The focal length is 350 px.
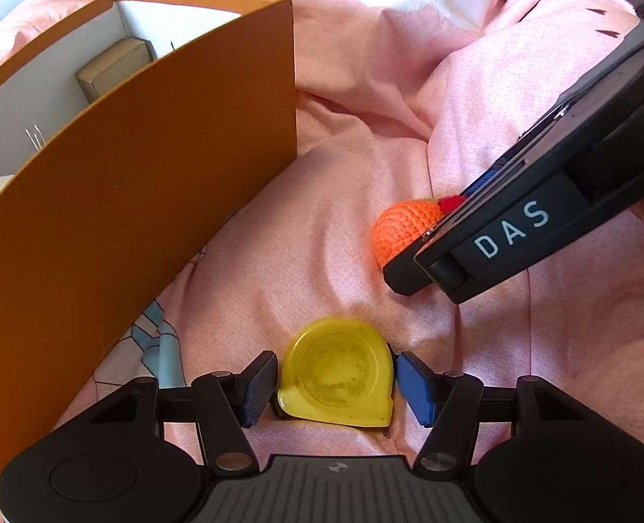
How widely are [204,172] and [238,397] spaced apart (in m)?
0.115

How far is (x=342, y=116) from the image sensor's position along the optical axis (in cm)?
22.2

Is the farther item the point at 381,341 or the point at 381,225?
the point at 381,225

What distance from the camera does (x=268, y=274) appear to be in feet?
0.604

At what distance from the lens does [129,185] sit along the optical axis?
0.425 feet

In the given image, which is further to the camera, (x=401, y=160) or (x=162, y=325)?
(x=401, y=160)

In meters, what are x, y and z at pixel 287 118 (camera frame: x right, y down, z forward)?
(-0.021, -0.086, 0.196)

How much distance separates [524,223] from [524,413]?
4.6cm

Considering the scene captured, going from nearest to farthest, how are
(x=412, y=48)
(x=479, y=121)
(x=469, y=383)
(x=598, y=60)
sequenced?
(x=469, y=383) → (x=598, y=60) → (x=479, y=121) → (x=412, y=48)

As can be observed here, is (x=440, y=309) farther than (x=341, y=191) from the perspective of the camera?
No

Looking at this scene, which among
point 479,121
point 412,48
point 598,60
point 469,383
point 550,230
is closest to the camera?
point 550,230

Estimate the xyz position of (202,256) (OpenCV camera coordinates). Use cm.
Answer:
(-7.0, -0.3, 19.6)

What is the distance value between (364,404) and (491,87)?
195 millimetres

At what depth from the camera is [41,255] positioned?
0.341 ft

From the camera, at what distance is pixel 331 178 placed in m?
0.206

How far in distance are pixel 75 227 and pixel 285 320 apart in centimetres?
10.9

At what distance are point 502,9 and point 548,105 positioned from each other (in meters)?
0.133

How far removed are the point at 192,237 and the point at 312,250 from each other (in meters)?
0.068

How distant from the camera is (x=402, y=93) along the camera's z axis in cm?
22.4

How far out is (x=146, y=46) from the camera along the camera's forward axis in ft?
0.772

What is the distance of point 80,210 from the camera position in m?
0.113

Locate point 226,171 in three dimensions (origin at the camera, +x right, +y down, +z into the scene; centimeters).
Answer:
(-5.2, -4.9, 18.0)

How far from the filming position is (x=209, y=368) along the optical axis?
6.26 inches
